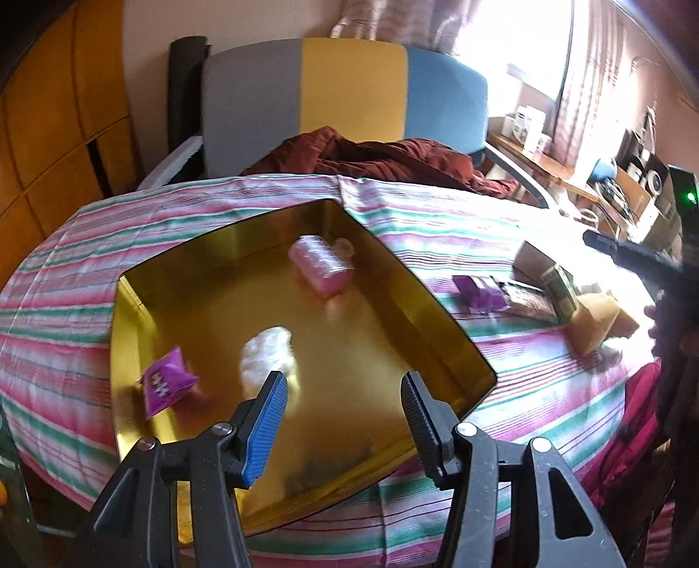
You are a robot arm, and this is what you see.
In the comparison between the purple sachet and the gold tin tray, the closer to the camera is the purple sachet.
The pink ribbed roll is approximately 3.9 cm in width.
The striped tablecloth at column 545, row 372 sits 23.2 cm from the camera.
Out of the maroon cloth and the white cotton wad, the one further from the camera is the maroon cloth.
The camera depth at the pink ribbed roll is 25.8 cm.
